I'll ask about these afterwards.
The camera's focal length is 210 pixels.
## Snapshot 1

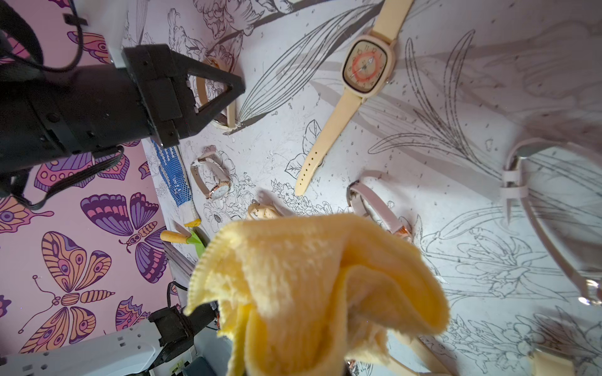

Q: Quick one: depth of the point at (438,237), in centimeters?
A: 15cm
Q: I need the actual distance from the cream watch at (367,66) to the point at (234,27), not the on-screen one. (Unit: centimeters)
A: 16cm
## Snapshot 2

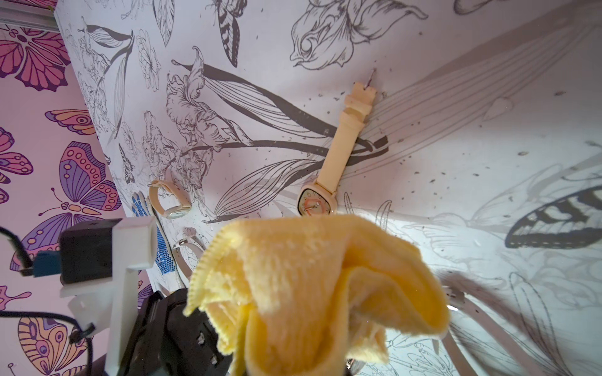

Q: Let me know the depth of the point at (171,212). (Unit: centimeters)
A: 30cm
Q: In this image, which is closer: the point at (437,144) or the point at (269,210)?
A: the point at (437,144)
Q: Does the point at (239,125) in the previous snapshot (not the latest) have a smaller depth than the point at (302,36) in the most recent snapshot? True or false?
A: false
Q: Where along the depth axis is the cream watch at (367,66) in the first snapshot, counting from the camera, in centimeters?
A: 14cm
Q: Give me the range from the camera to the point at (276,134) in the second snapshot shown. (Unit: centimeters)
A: 18cm
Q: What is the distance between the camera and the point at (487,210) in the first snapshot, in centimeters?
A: 13cm
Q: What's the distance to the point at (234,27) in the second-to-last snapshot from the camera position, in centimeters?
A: 22cm
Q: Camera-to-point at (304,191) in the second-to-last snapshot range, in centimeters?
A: 22cm
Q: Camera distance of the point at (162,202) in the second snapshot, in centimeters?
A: 38cm
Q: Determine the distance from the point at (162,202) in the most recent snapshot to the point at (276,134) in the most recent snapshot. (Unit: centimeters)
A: 30cm
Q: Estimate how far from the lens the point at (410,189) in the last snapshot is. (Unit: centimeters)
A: 13cm
